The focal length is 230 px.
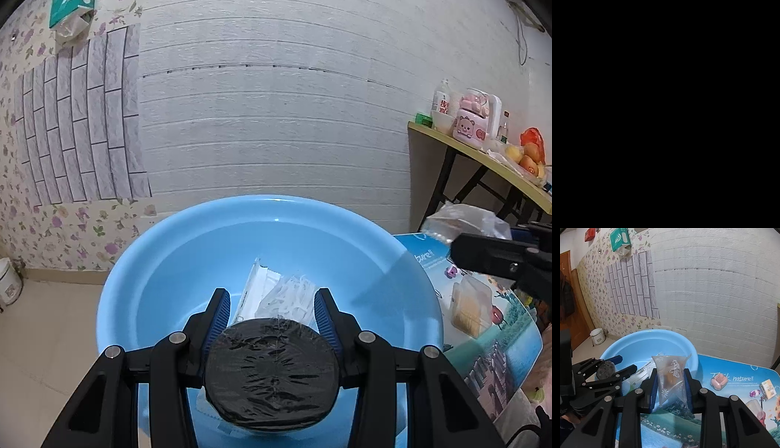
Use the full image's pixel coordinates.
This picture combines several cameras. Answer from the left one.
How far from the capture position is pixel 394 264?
0.18 metres

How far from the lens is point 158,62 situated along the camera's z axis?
0.46 m

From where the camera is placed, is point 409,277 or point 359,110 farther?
point 359,110

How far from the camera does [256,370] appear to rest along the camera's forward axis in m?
0.07

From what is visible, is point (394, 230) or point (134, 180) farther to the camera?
point (394, 230)

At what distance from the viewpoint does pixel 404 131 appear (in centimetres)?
69.0

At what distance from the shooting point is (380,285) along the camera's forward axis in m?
0.19

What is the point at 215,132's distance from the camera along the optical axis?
62.2cm

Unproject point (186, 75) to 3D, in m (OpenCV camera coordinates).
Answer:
(-0.250, -0.424, 0.505)

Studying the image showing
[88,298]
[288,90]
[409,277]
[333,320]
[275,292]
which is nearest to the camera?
[333,320]

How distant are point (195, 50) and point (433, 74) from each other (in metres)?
0.82

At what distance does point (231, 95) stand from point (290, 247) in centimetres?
51.8

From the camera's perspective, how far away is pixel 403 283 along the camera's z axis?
0.549ft

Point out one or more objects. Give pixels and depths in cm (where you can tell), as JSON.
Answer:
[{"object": "clear plastic box", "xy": [471, 308]}, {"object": "bag", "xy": [465, 222], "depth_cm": 9.6}, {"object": "light blue basin", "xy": [155, 258], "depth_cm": 18.2}, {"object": "side table", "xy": [494, 163]}]

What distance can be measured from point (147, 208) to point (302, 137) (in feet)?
1.91

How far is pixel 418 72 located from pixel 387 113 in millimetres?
231

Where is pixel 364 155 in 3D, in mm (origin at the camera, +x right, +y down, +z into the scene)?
(308, -240, 733)

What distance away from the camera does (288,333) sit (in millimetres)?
78
